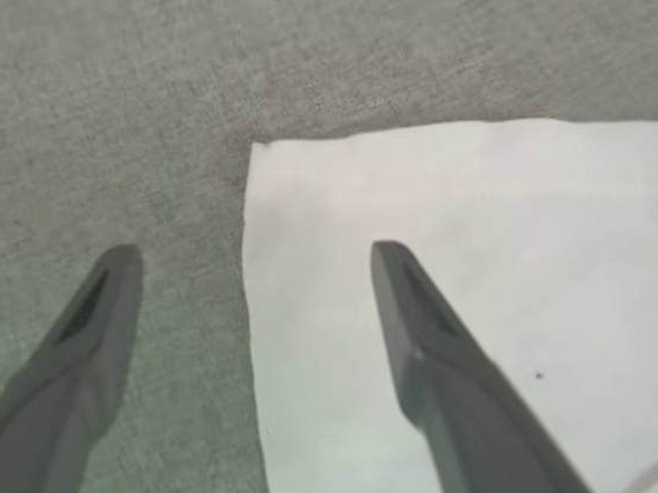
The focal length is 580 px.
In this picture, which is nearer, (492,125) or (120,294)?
(120,294)

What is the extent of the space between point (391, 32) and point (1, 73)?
117 mm

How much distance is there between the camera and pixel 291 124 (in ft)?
0.53

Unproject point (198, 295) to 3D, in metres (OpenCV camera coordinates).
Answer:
(-0.035, 0.013, 0.152)

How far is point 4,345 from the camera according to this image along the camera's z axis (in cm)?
14.5

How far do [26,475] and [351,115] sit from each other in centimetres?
12.5

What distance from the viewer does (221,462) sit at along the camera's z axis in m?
0.15

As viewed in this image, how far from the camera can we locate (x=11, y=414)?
0.07m

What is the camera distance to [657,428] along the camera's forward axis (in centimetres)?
16.0

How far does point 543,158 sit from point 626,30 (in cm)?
5.5

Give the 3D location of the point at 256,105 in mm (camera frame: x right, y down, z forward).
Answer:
(-21, -40, 161)

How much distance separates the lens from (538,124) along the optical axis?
0.17 metres

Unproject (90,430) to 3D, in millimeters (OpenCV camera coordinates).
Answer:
(-31, 24, 76)

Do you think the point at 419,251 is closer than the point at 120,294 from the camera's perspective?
No

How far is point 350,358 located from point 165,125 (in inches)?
3.17

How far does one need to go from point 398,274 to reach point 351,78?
0.281 feet

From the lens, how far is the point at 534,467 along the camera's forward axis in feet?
0.23

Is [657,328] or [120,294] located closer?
[120,294]

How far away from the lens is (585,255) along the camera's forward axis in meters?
0.16

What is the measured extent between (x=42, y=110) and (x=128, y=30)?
0.114 feet

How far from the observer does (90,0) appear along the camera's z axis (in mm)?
162
